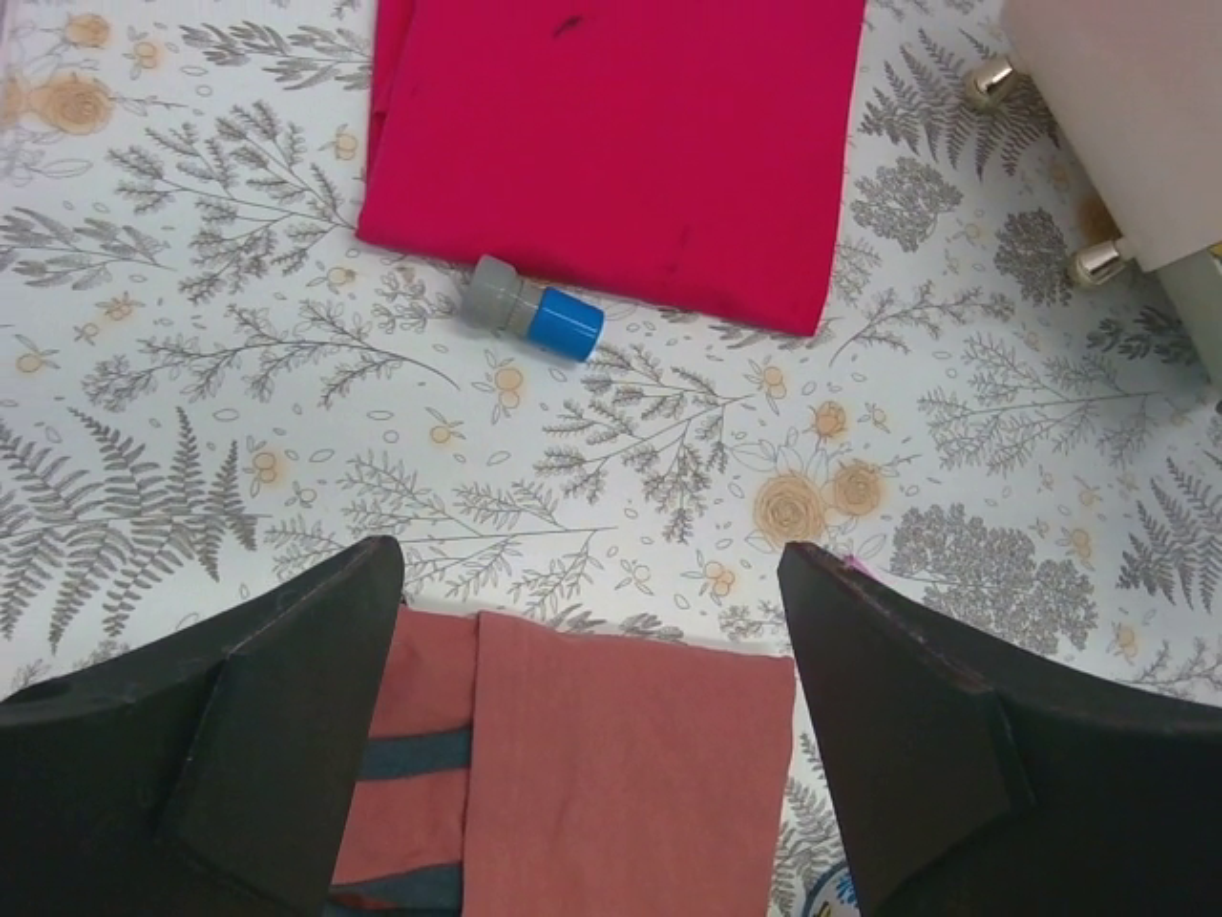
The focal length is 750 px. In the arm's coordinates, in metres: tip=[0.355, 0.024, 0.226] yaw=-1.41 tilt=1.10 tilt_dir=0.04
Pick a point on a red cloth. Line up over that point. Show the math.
Red cloth: pixel (634, 148)
Where the gripper would land: (490, 595)
Error right in the image ≈ 0.062 m
Error up in the image ≈ 0.224 m
Image right, in the arm's axes = (cos(yaw), sin(yaw)) = (cos(-1.41), sin(-1.41)) = (0.160, -0.987)
Image up, in the arm's axes = (-sin(yaw), cos(yaw)) = (0.987, 0.160)
Move = error right * image right + error up * image up = 0.062 * (0.160, -0.987) + 0.224 * (0.987, 0.160) = (0.231, -0.025) m
Goal = tip + move = (0.355, 0.024) + (0.231, -0.025) = (0.586, -0.001) m
Distance to move = sqrt(0.231^2 + (-0.025)^2) = 0.232 m
Lined up already (within 0.02 m)? 0.232 >= 0.02, so no
